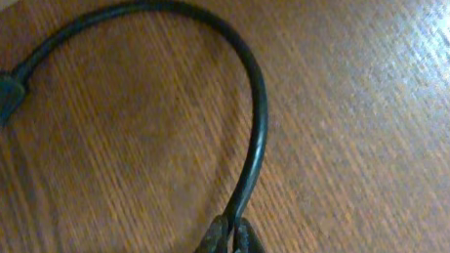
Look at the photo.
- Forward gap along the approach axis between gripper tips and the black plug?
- 6.1 cm more.
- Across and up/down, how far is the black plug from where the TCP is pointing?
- It needs 10.7 cm left and 1.9 cm up.
